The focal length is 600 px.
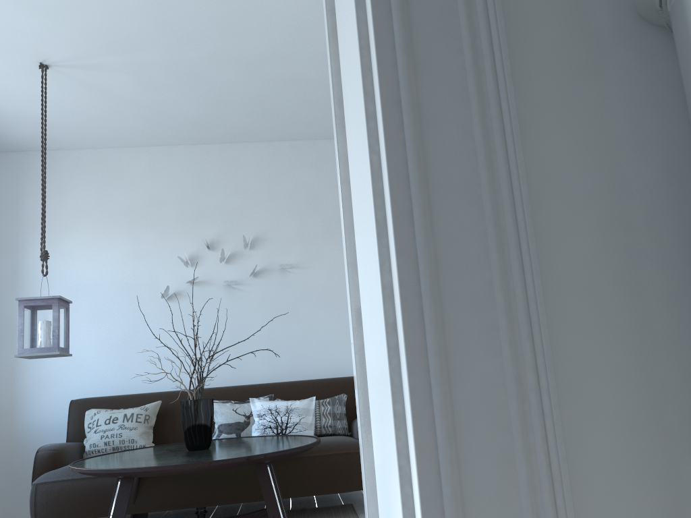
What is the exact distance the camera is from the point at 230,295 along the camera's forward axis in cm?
471

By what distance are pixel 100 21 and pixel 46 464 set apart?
259 cm

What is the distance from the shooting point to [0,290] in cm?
456

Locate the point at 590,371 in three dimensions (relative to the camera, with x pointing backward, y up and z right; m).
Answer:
(-0.77, -0.13, 0.31)

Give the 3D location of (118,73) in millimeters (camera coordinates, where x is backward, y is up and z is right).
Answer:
(-3764, 1234, -1429)

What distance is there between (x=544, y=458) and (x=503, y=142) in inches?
15.1

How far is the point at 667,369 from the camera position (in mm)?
777

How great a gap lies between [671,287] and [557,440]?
28 centimetres

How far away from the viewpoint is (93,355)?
4529 mm

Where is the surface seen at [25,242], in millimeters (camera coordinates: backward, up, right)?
(-4645, 214, -2486)

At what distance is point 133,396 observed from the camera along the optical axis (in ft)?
14.1

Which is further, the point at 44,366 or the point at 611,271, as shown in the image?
the point at 44,366

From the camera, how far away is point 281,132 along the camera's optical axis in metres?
4.83

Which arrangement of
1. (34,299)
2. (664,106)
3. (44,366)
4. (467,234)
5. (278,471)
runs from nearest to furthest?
(467,234), (664,106), (34,299), (278,471), (44,366)

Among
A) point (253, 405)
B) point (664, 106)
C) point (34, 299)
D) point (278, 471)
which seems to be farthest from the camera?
point (253, 405)

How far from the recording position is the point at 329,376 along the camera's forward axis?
4660 millimetres

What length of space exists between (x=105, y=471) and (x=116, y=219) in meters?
2.56

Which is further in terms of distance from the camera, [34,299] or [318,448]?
[318,448]

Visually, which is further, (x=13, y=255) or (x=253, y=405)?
(x=13, y=255)

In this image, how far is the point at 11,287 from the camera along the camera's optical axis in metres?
4.57

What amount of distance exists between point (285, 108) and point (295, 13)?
116cm

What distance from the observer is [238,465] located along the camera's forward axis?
2720 mm

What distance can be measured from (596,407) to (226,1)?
3021 millimetres
